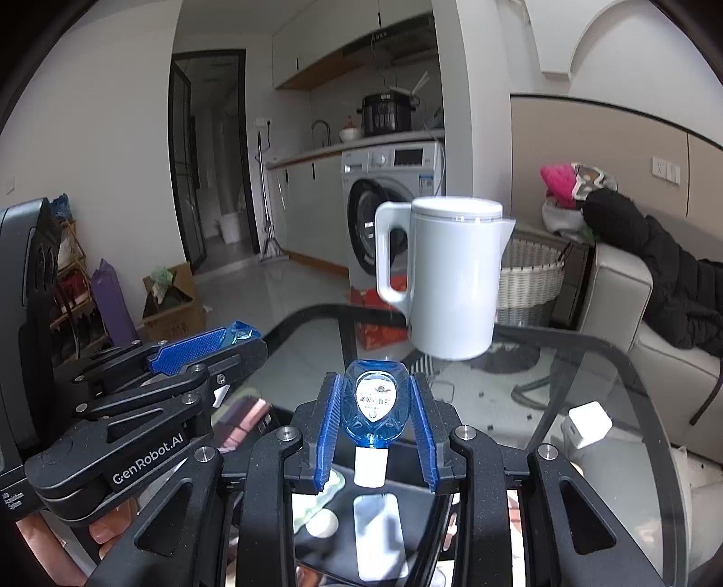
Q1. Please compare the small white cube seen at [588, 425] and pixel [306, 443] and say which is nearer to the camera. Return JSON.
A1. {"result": "pixel [306, 443]"}

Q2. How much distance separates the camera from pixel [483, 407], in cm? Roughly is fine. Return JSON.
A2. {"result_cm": 31}

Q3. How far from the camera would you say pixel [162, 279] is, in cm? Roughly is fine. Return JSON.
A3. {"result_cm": 111}

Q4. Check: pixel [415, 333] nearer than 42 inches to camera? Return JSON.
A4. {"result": true}

